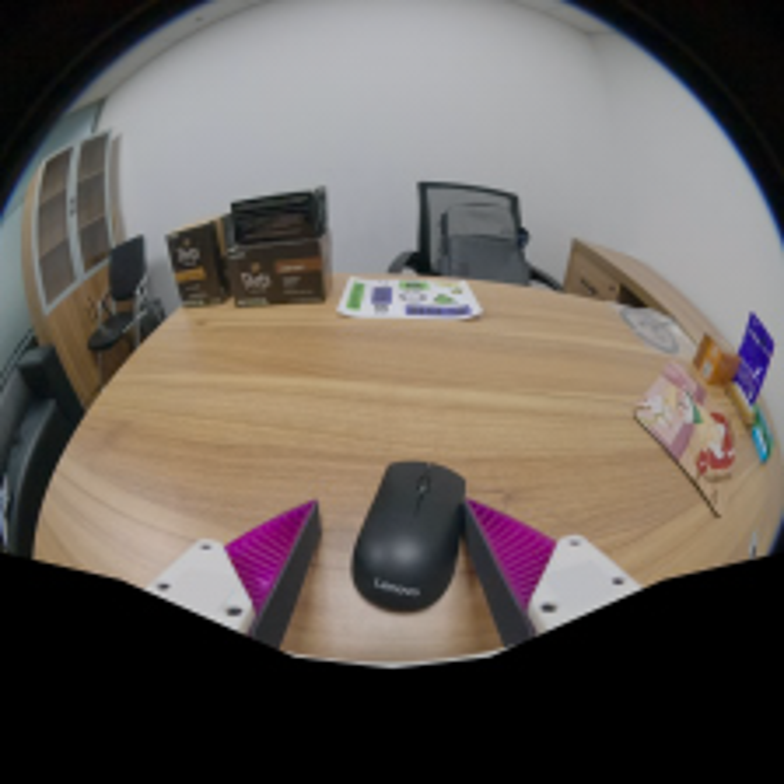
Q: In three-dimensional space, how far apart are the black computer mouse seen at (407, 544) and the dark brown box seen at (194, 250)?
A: Around 49.5 cm, point to point.
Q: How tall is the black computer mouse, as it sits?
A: It's 4.0 cm tall.
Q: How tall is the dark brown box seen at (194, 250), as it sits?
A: It stands 13.7 cm high.
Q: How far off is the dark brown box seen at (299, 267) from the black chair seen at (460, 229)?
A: Somewhere around 77.8 cm.
